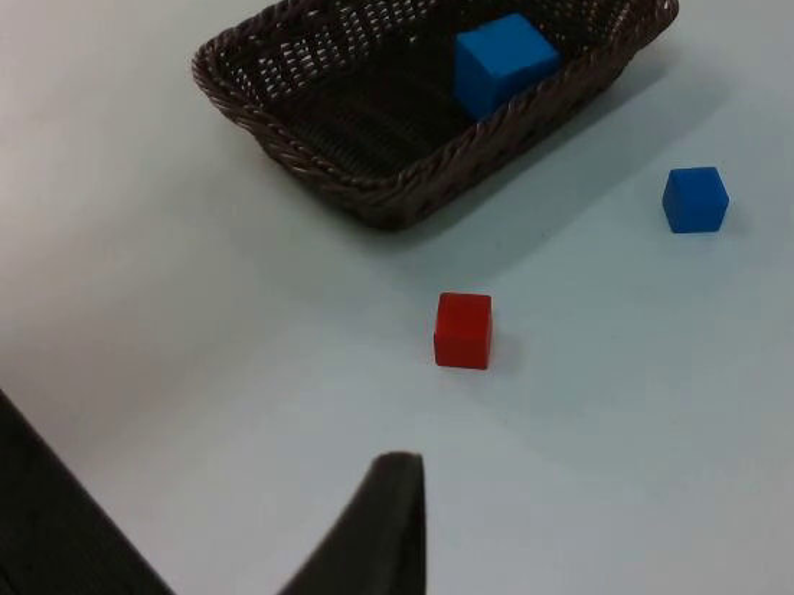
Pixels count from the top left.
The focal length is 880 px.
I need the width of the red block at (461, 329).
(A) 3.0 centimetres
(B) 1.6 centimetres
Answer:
A
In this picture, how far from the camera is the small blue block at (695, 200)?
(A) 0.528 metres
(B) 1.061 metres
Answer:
A
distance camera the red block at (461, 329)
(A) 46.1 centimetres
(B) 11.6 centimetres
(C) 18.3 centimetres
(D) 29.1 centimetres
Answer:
A
